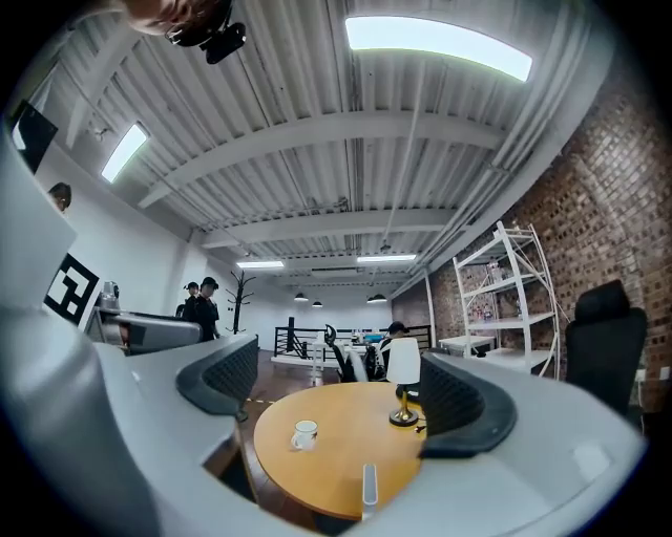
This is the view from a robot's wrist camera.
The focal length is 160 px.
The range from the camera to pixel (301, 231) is 8.2 feet.
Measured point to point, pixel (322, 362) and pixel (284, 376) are 3.1 feet apart.
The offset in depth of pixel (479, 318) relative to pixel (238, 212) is -3.0 feet.
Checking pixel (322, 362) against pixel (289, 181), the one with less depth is pixel (289, 181).
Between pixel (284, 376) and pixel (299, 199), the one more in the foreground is pixel (299, 199).
